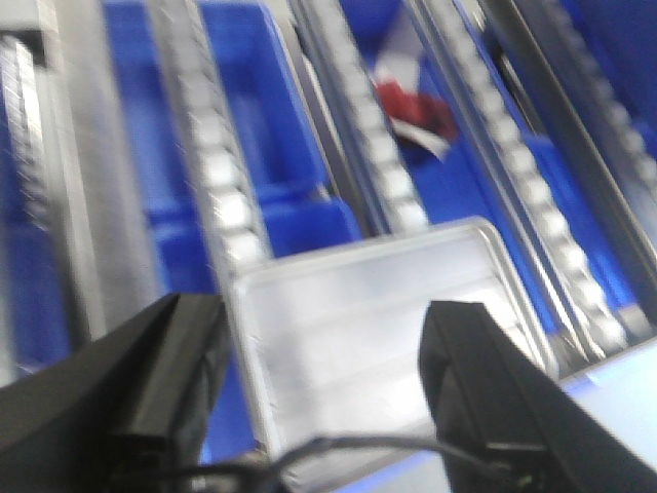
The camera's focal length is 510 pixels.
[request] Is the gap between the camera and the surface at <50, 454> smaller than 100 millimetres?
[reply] yes
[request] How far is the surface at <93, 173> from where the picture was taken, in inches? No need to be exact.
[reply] about 13 inches
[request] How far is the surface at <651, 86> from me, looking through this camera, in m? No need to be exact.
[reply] about 0.50 metres
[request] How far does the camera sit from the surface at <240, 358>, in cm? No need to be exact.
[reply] about 32 centimetres
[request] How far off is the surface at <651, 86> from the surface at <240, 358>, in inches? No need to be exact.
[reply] about 18 inches
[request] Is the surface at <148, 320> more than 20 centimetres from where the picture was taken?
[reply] no
